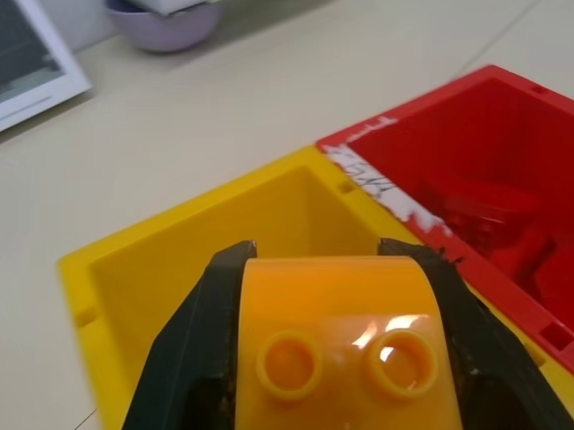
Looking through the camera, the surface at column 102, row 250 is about fifteen centimetres away.
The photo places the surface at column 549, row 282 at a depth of nineteen centimetres.
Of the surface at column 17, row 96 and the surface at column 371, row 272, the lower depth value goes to the surface at column 371, row 272.
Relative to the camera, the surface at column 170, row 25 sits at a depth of forty-one centimetres.
